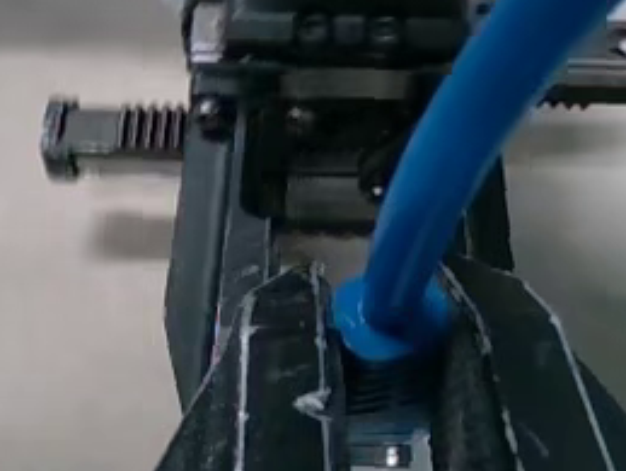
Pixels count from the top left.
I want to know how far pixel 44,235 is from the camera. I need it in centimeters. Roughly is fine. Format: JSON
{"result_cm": 18}
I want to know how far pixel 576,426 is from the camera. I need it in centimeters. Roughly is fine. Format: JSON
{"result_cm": 7}
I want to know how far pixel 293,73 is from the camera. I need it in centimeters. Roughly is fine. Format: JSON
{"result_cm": 13}
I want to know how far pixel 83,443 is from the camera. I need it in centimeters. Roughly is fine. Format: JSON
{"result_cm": 15}
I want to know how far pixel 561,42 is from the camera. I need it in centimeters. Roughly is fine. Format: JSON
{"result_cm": 6}
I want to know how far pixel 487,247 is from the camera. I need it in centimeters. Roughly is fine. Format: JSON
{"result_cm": 15}
